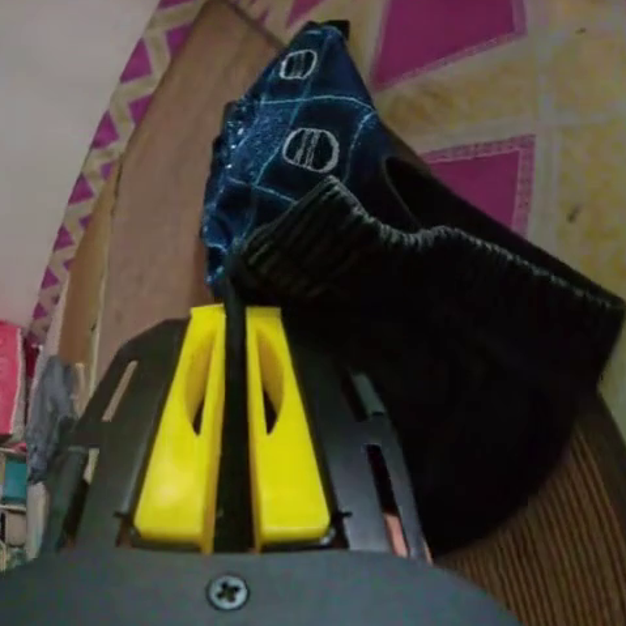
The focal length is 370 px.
How far does the camera sit from the spot at pixel column 313, row 153? Tell me briefly.
Answer:
Approximately 1.4 ft.
I'm checking: the spot at pixel column 166, row 233 further than 1.4 ft from the camera?
Answer:
Yes.
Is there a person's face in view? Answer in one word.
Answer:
No
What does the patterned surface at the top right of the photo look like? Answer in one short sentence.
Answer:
It is a yellowish surface with purple-pink shapes on it.
How far away does the dark blue patterned garment at pixel column 289, row 147 sit from the point where this was shot? Tell me briefly.
Answer:
I'd estimate 1.5 ft.
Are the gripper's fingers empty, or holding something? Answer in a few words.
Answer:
Holding dark fabric
